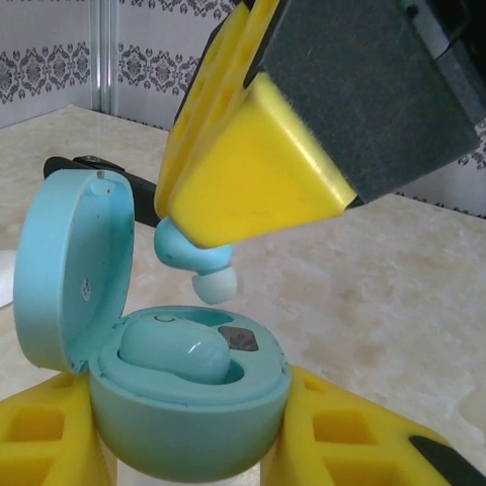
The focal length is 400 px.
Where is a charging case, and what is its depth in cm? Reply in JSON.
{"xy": [178, 429], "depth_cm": 6.2}
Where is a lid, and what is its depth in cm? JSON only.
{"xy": [51, 328], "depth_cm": 6.2}
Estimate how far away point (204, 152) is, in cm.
8.6
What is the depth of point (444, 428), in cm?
25.7
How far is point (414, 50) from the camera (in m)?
0.08
